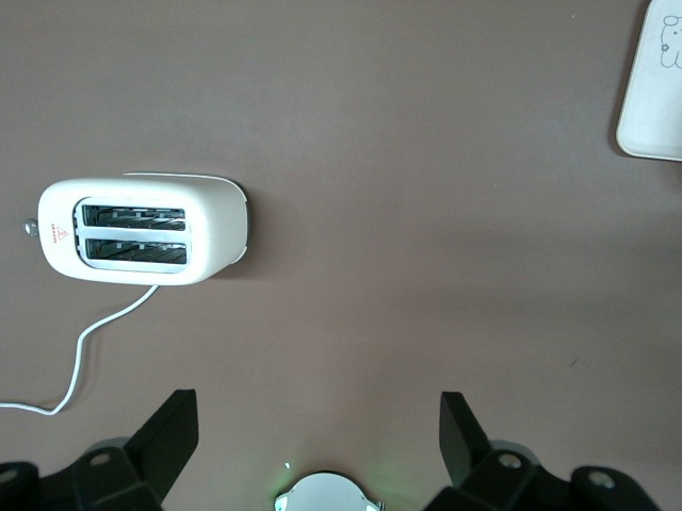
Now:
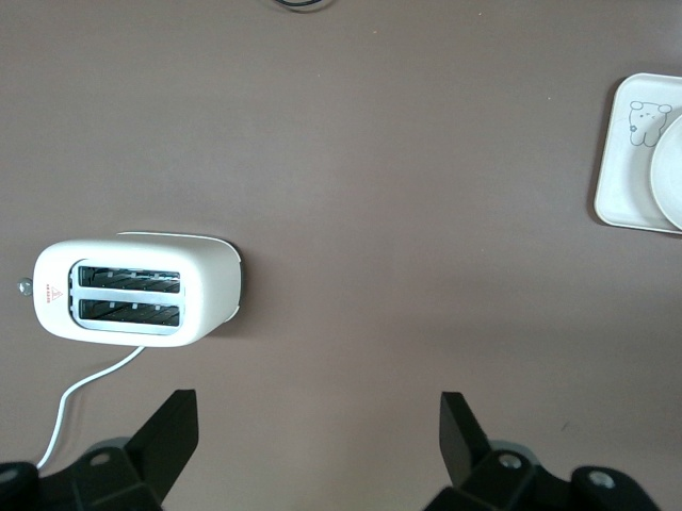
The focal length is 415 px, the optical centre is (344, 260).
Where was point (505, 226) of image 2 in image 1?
[520, 159]
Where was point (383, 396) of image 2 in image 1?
[392, 334]
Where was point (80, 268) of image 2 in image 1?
[84, 207]
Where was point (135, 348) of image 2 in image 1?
[149, 288]
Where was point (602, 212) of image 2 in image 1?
[625, 142]
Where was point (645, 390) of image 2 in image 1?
[656, 325]
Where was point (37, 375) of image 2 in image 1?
[54, 318]
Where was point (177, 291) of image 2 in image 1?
[183, 229]
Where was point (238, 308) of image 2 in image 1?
[245, 248]
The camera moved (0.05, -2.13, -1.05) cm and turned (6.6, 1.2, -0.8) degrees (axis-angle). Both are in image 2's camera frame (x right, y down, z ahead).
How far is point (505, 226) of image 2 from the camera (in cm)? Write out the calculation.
In image 1: (520, 159)
Lens distortion: small
Corrected for the turn = (520, 159) rotated by (-6.6, -1.2, 0.8) degrees = (507, 211)
Shift in y = 211 - 226 = -15 px
Pixels from centre = 211 - 260 = -49 px
Depth = (focal length * move down - pixels from centre * move ahead) / shift = (415 * (-2.13) - (-49) * (-1.05)) / (-15) = (-883.95 - 51.45) / (-15) = -935.4 / (-15) = 62.4 cm
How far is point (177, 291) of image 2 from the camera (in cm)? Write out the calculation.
In image 1: (183, 229)
Lens distortion: small
Corrected for the turn = (183, 229) rotated by (-6.6, -1.2, 0.8) degrees = (173, 274)
Shift in y = 274 - 291 = -17 px
Pixels from centre = 274 - 260 = 14 px
Depth = (focal length * move down - pixels from centre * move ahead) / shift = (415 * (-2.13) - 14 * (-1.05)) / (-17) = (-883.95 - (-14.7)) / (-17) = -869.25 / (-17) = 51.1 cm
